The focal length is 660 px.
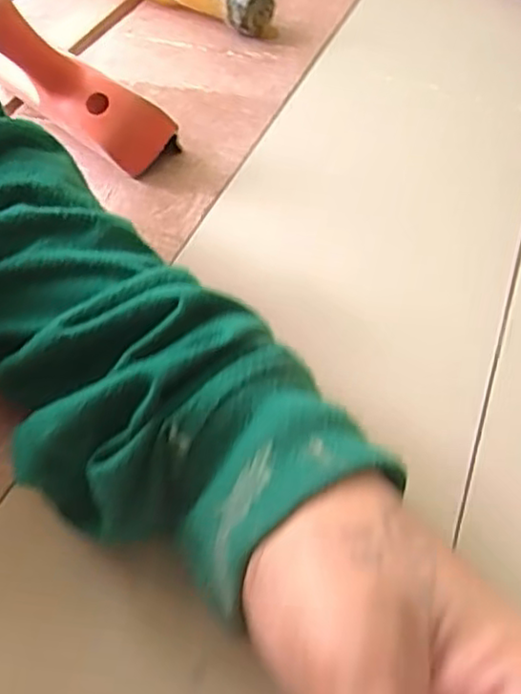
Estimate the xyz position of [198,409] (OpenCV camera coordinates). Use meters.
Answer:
(-0.017, 0.017, 0.184)

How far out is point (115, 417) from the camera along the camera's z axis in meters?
0.191

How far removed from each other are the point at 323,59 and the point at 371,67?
1.28 inches

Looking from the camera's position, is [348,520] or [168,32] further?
[168,32]

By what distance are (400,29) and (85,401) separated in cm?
36.4

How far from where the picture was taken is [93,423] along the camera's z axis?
19.2cm

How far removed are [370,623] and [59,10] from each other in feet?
1.766

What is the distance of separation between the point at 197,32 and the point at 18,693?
40.1 cm

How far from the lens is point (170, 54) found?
43.6 cm

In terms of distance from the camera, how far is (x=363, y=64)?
0.411 meters

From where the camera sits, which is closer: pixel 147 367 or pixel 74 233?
pixel 147 367

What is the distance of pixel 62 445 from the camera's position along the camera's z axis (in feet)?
0.635

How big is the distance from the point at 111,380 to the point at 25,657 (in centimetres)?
8.9

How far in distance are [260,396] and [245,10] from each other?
1.094ft

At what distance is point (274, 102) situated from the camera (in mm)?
386

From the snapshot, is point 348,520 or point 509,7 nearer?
point 348,520

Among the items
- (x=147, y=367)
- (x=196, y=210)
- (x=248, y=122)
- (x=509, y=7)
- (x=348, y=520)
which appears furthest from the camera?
(x=509, y=7)

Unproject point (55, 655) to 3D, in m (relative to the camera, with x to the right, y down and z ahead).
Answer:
(-0.060, 0.091, 0.209)

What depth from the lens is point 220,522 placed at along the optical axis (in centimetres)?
17.1

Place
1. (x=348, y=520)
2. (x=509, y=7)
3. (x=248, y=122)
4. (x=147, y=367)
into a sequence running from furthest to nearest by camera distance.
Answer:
(x=509, y=7), (x=248, y=122), (x=147, y=367), (x=348, y=520)

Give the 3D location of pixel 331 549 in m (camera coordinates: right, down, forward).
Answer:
(0.016, 0.045, 0.150)

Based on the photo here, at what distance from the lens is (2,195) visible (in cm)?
22.4

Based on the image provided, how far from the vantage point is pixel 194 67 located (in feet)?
1.388
